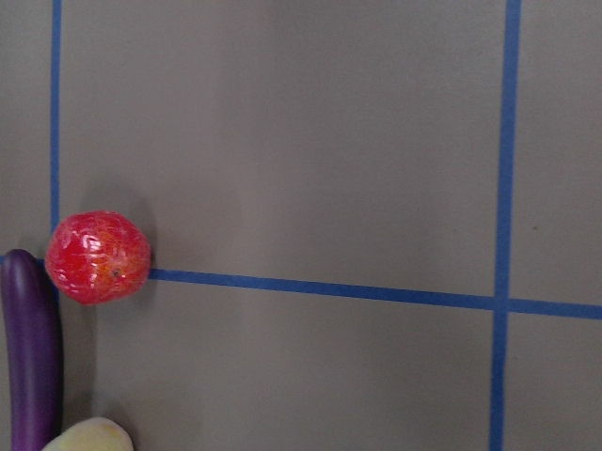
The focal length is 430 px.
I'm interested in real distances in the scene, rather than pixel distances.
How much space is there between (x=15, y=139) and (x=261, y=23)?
10.59 inches

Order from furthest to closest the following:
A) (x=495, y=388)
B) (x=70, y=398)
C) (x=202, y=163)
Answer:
(x=70, y=398) > (x=202, y=163) > (x=495, y=388)

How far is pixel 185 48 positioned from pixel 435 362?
0.33 metres

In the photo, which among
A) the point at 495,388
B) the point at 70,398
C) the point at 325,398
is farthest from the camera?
the point at 70,398

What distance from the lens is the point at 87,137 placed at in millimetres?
403

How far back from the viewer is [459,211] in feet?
1.07

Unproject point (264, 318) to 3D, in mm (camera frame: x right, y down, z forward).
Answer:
(-30, 80, 363)

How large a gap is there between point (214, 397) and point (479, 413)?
214 mm

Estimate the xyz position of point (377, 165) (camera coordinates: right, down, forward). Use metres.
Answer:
(0.060, -0.045, 0.339)

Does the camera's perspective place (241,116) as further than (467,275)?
Yes

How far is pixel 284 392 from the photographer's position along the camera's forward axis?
35.9 centimetres

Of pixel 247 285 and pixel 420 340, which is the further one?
pixel 247 285

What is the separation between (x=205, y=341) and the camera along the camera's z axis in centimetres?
37.6

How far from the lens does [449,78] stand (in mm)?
325

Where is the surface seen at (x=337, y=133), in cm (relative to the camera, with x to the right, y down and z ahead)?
(2.9, -7.2, 34.6)

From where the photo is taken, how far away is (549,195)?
31.0cm

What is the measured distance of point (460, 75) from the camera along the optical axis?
32.4 cm

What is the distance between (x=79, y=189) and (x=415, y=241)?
12.09 inches

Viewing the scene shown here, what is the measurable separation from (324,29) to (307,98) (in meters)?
0.06

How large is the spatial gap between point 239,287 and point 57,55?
28.2cm

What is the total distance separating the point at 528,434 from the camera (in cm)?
31.5

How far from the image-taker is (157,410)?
0.39 metres

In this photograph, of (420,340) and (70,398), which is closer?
(420,340)
